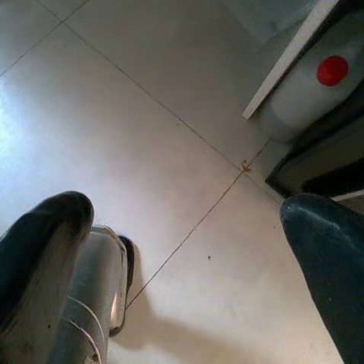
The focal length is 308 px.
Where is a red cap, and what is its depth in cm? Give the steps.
Pixel: (331, 70)
Opposite edges: (322, 61), (341, 80)
Apparent span = √((341 - 322)² + (80 - 61)²) = 27 px
Physical span ≈ 4.5 cm
Distance = focal length · physical span / apparent span = 308 · 4.5 / 27 = 51.3 cm
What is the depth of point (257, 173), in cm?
71.6
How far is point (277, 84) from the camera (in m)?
0.597
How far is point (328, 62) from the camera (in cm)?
48.9
